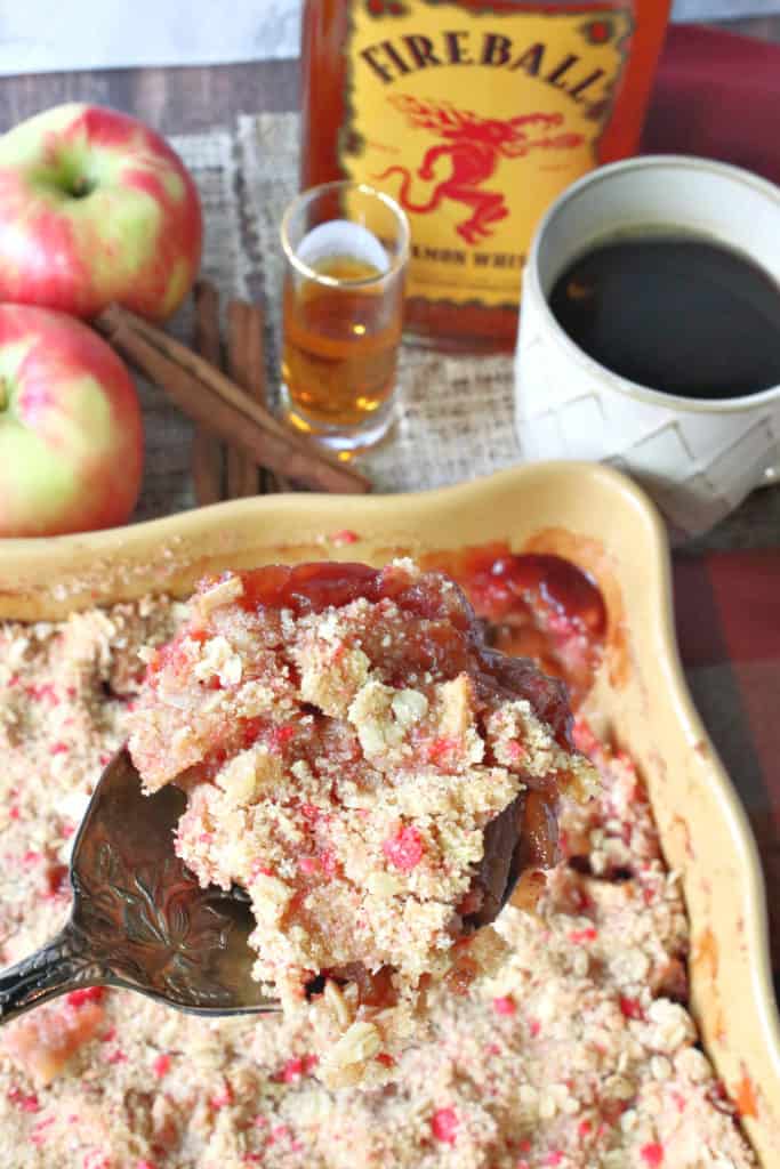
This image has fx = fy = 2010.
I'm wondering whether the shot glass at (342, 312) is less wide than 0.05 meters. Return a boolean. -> true
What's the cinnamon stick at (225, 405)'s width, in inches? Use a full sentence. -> The cinnamon stick at (225, 405) has a width of 0.5 inches.
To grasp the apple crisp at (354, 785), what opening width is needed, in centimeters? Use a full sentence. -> Side to side, the width of the apple crisp at (354, 785) is about 9.7 centimeters.
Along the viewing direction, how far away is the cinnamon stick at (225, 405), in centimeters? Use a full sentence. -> The distance between the lens and the cinnamon stick at (225, 405) is 52.7 centimeters.
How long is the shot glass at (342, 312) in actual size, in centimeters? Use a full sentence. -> The maximum extent of the shot glass at (342, 312) is roughly 7.0 centimeters.
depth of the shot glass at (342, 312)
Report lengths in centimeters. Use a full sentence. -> Seen from the camera, the shot glass at (342, 312) lies at a depth of 52.2 centimeters.
